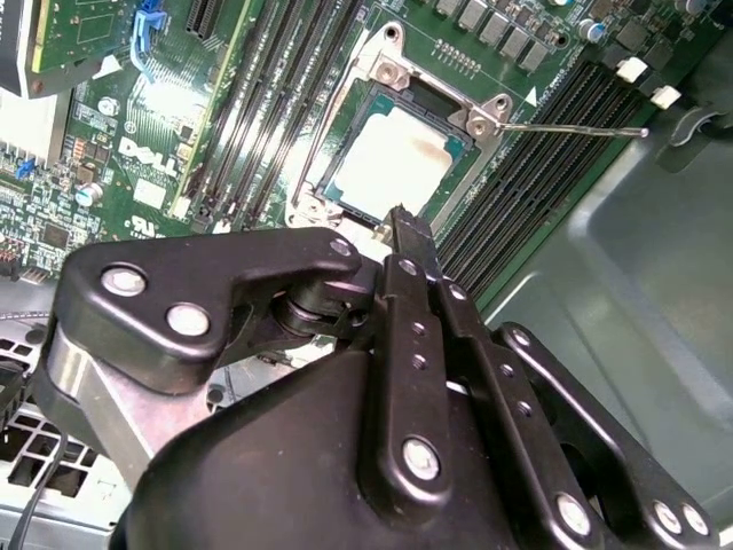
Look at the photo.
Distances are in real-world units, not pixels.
Estimate the distance that separates the spot at (712, 53) and the spot at (355, 340). Answer: 197mm
How far away does the spot at (156, 53) sit from the point where this was shot? Answer: 181mm
distance from camera to the spot at (111, 34)? Answer: 150mm
Based on this photo, what's the distance between the spot at (156, 53) and the spot at (77, 384)? Answer: 157mm
i need the depth for the spot at (77, 384) Answer: 73mm
I'm trying to figure out if the spot at (355, 340) or the spot at (712, 53) is closer to the camera. Which? Answer: the spot at (355, 340)
So how far is the spot at (545, 471) from the spot at (442, 432)? Answer: 18mm
So is the spot at (442, 432) further from the camera than 100mm, would you say? True or false? Answer: false
